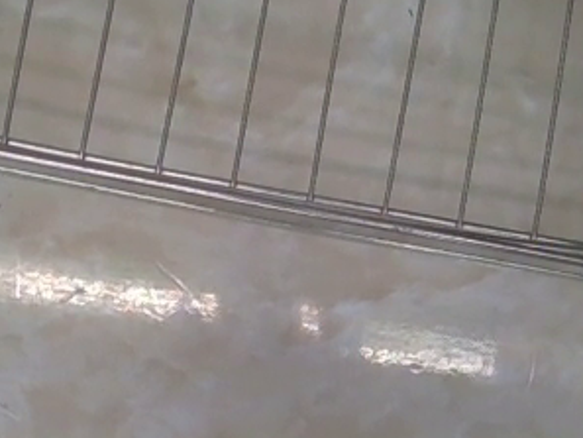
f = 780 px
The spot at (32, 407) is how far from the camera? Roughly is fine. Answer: About 32 cm.
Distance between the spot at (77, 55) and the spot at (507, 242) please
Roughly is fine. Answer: About 20 cm.
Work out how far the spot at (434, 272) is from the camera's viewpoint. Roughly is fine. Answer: About 33 cm.
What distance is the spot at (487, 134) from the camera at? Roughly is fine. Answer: About 33 cm.
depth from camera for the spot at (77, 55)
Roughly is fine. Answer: About 33 cm.
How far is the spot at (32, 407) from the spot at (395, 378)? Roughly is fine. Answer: About 15 cm.
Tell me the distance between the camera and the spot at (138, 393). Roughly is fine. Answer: About 32 cm.
